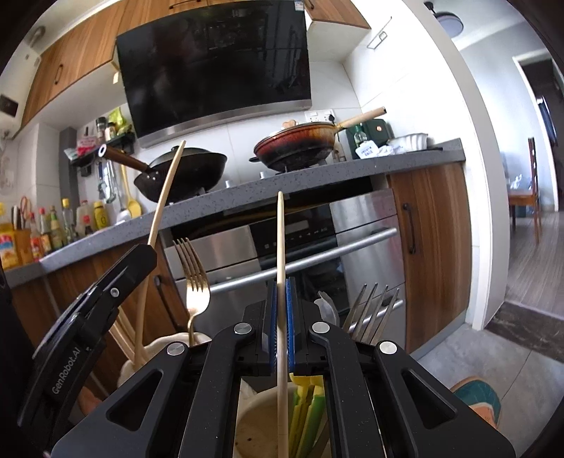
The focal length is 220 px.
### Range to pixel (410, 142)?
Close to 68.1cm.

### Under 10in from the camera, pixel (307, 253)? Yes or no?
no

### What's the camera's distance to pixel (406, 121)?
Looks like 80.8cm.

